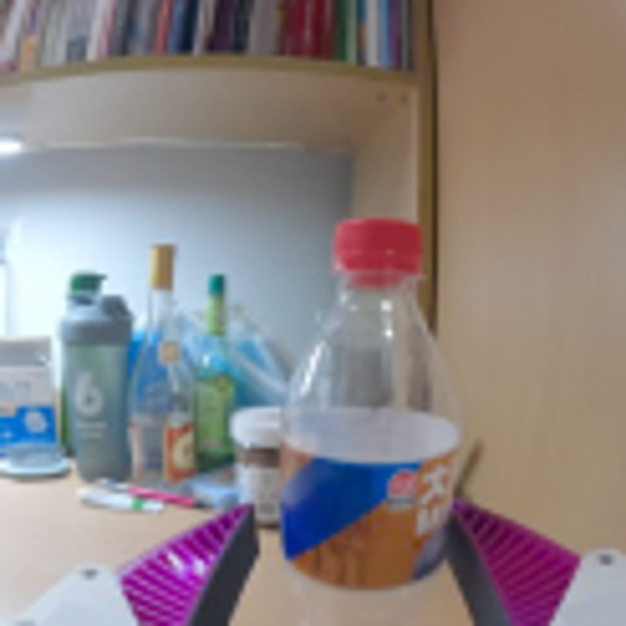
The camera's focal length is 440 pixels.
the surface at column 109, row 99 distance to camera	18 in
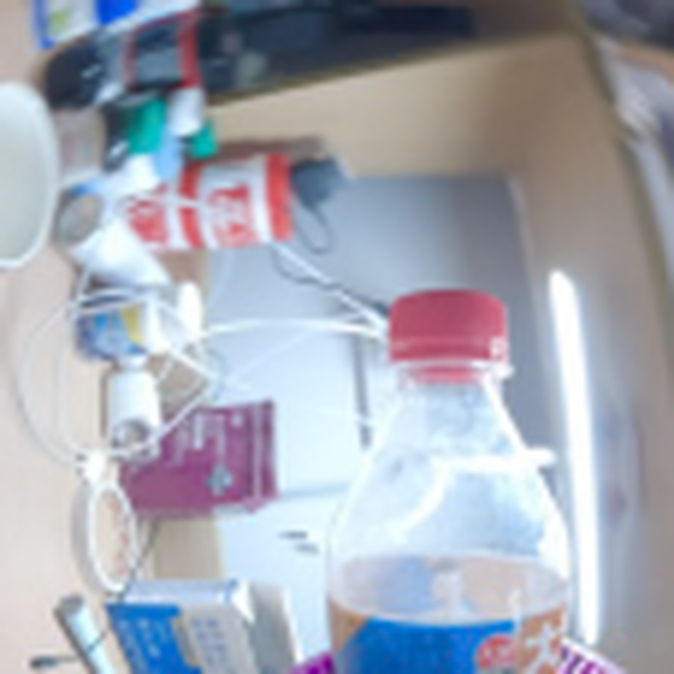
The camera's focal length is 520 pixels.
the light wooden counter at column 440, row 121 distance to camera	21 in
